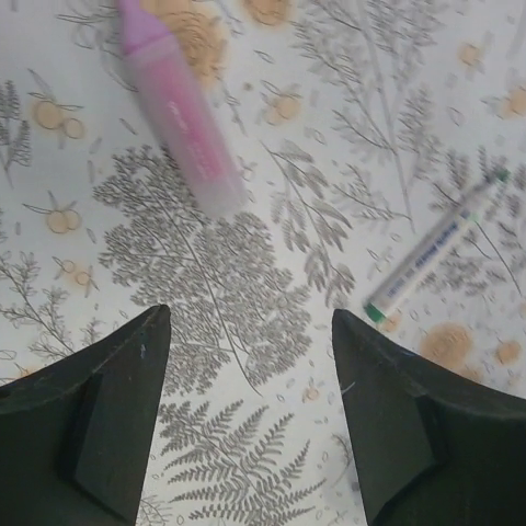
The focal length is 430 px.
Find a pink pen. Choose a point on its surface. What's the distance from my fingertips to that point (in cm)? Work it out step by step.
Where the fingertips would meet: at (249, 319), depth ≈ 14.9 cm
Pink pen: at (175, 104), depth ≈ 18.1 cm
Ahead = object depth - fingertip depth = 18.1 - 14.9 = 3.2 cm
Right of the fingertips ≈ -3.1 cm
Down from the fingertips ≈ -8.7 cm
Straight-line distance = √(ahead² + right² + down²) = √(3.2² + (-3.1)² + (-8.7)²) = 9.8 cm
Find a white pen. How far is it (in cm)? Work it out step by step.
Location: (435, 246)
Edges: (369, 317), (505, 170)
Span in the image = √((505 - 369)² + (317 - 170)²) = 200 px
Real span ≈ 11.4 cm
Depth = focal length × real span / span in the image = 430 × 11.4 / 200 = 24.5 cm
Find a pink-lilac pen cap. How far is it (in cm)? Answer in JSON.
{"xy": [141, 27], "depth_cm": 17.1}
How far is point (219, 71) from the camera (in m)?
0.191
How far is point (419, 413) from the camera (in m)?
0.070
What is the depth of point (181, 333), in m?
0.238
